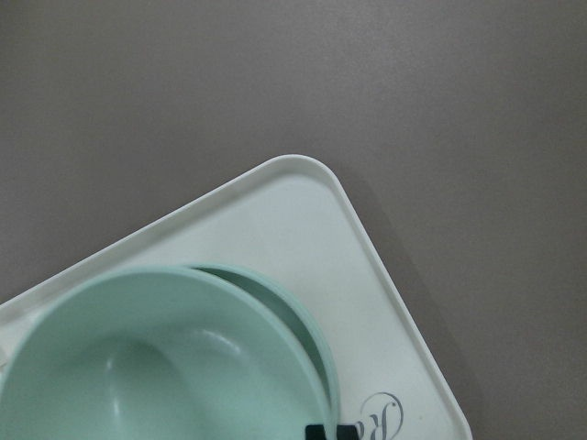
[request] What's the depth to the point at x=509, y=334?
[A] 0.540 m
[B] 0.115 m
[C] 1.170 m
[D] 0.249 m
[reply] [D] 0.249 m
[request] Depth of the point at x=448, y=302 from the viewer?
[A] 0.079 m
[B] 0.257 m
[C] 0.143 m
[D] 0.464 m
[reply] [B] 0.257 m
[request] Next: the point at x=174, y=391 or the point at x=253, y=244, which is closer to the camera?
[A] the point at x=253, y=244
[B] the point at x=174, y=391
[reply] [B] the point at x=174, y=391
